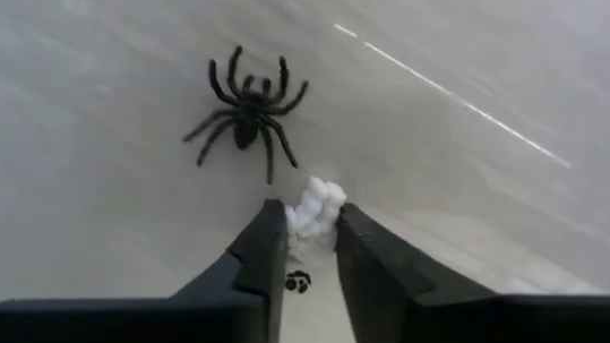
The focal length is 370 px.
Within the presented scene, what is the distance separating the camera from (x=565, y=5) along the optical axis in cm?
9.9

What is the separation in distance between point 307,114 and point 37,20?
6.8 cm

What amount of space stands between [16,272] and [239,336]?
0.319 feet

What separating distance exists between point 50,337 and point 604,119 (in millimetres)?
139

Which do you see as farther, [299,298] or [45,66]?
[299,298]

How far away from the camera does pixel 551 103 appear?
10.7 centimetres

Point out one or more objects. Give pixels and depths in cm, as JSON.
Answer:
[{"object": "black spider", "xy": [249, 113], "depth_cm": 9.5}, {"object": "whitish trinket", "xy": [318, 204], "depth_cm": 9.9}]

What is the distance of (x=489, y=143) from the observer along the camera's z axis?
0.11 m

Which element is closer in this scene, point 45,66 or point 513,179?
point 45,66

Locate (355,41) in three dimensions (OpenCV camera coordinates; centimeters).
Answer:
(1.3, -3.3, 9.4)

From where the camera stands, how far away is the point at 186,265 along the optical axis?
106 millimetres

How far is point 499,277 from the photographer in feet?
0.40

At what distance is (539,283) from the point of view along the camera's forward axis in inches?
4.97

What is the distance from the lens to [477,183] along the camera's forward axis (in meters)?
0.11

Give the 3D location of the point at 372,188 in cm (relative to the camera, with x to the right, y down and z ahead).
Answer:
(1.9, 0.5, 10.7)

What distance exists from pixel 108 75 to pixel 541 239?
13.6 centimetres

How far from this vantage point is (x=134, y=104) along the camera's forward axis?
3.55 inches

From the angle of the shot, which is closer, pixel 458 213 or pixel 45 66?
pixel 45 66
